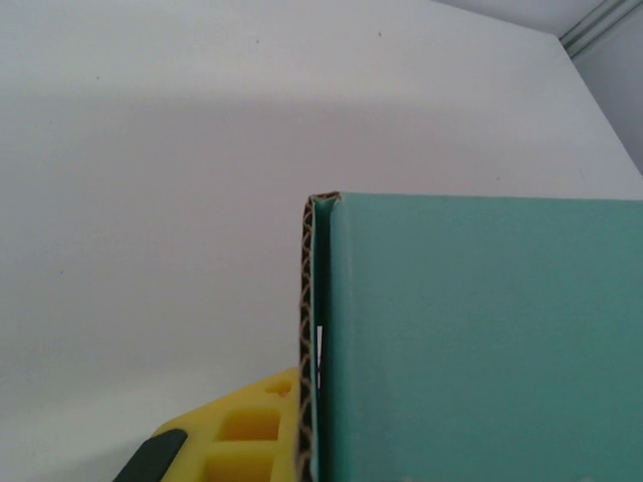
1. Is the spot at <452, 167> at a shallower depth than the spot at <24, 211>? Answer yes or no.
No
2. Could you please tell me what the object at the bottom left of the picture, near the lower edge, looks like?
A yellow piece with rectangular openings
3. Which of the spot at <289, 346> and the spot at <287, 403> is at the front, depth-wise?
The spot at <287, 403>
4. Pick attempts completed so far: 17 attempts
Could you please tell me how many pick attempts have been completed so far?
17 attempts
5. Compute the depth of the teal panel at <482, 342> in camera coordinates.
6.2 cm
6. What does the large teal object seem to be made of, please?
It seems to be made of corrugated cardboard.
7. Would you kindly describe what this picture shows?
A teal cardboard box is seen up close over a plain white surface, with part of a yellow and black object beside it at the bottom.
